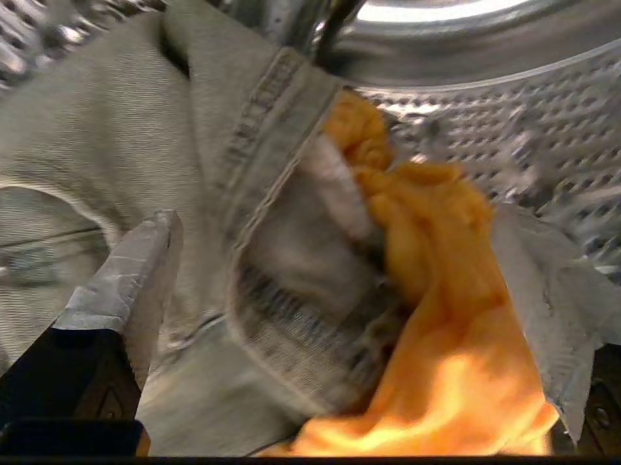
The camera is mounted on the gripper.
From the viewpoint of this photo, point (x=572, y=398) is 7.9 cm away.
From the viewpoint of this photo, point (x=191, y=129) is 15.9 cm away.
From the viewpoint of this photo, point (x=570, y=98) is 31.2 cm away.
